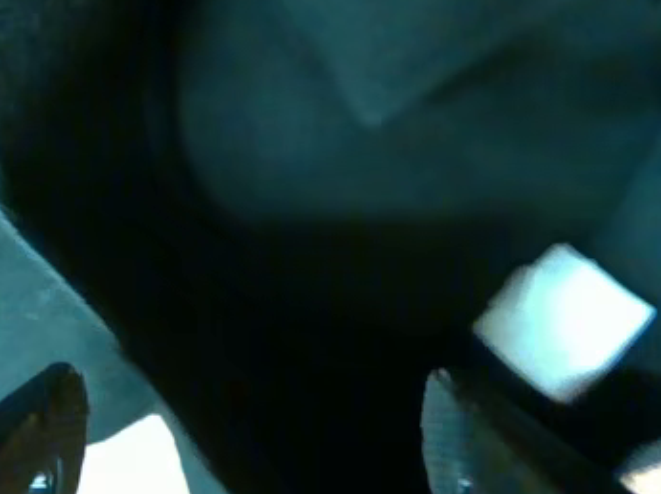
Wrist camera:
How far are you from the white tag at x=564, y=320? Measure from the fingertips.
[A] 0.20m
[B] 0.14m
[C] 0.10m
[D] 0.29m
C
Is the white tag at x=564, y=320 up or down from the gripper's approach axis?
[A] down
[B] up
A
